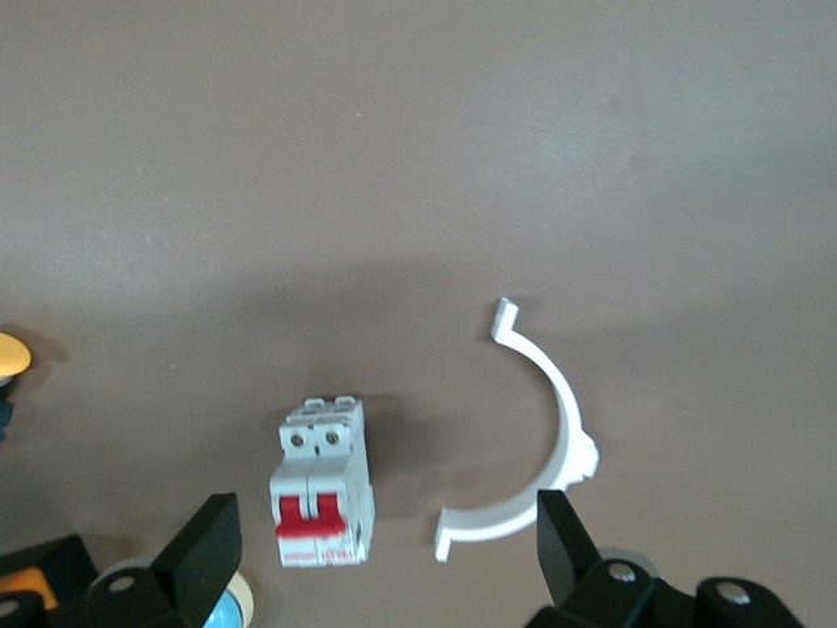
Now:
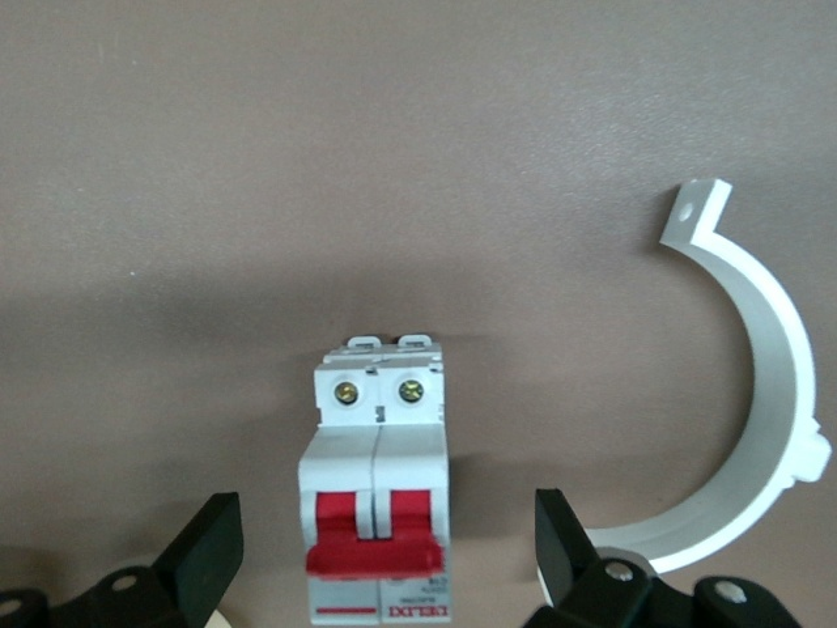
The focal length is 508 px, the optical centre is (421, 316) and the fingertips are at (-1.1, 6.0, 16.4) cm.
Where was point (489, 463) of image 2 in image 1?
[400, 470]
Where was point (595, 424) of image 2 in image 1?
[462, 444]
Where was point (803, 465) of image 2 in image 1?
[581, 467]
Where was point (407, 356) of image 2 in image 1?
[333, 415]
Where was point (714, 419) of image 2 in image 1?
[537, 439]
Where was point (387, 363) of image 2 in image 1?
[321, 420]
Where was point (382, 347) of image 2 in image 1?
[324, 405]
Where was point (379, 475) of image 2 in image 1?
[311, 485]
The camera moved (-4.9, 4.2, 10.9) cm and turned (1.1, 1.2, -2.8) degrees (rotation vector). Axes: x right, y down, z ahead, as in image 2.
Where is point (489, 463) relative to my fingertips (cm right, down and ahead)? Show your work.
Match in image 1: (400, 470)
Lens distortion: small
Without the rotation = (400, 470) rotated by (-1.1, -1.2, 2.8) degrees = (381, 479)
Parallax in x = 381 - 489 = -108 px
Pixels from centre = 381 - 421 = -40 px
Depth = (focal length · move right - pixels from centre · move ahead) / parallax = (508 · (-4.9) - (-40) · 10.9) / (-108) = (-2489.2 - (-436)) / (-108) = -2053.2 / (-108) = 19.0 cm
Right of the camera = (x - centre x) · depth / focal length = (489 - 421) · 19.0 / 508 = 2.5 cm
Down from the camera = (y - centre y) · depth / focal length = (463 - 316) · 19.0 / 508 = 5.5 cm
Offset = (right, down, depth) - fingertips = (2.5, 5.5, 19.0) - (-1.1, 6.0, 16.4) = (3.6, -0.5, 2.6) cm
Between the fingers? no
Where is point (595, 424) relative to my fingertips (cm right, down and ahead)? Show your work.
Match in image 1: (462, 444)
Lens distortion: small
Without the rotation = (462, 444) rotated by (-1.1, -1.2, 2.8) degrees = (445, 456)
Parallax in x = 445 - 595 = -150 px
Pixels from centre = 445 - 421 = 24 px
Depth = (focal length · move right - pixels from centre · move ahead) / parallax = (508 · (-4.9) - 24 · 10.9) / (-150) = (-2489.2 - 261.6) / (-150) = -2750.8 / (-150) = 18.3 cm
Right of the camera = (x - centre x) · depth / focal length = (595 - 421) · 18.3 / 508 = 6.3 cm
Down from the camera = (y - centre y) · depth / focal length = (424 - 316) · 18.3 / 508 = 3.9 cm
Offset = (right, down, depth) - fingertips = (6.3, 3.9, 18.3) - (-1.1, 6.0, 16.4) = (7.4, -2.1, 1.9) cm
Between the fingers? no
